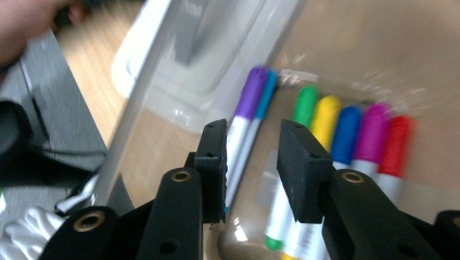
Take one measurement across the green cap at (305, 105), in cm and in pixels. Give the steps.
Actual span: about 1.4 cm
Edges: (296, 103), (313, 107)
Span in pixels = sqrt((313 - 296)^2 + (107 - 103)^2) = 17 px
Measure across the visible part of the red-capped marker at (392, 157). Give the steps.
Actual span: about 1.5 cm
Edges: (382, 156), (404, 160)
Span in pixels = sqrt((404 - 382)^2 + (160 - 156)^2) = 22 px
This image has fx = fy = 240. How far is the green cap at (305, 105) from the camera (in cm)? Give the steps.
Depth = focal length * actual span / span in pixels = 240 * 1.4 / 17 = 19.8 cm
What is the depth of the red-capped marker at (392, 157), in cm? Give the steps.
Depth = focal length * actual span / span in pixels = 240 * 1.5 / 22 = 16.4 cm
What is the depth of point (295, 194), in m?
0.08
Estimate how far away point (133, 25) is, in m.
0.30
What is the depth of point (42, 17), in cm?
28.9
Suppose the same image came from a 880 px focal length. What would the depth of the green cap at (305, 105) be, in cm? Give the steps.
Depth = focal length * actual span / span in pixels = 880 * 1.4 / 17 = 72.5 cm
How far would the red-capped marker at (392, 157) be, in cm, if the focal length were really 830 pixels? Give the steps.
Depth = focal length * actual span / span in pixels = 830 * 1.5 / 22 = 56.6 cm
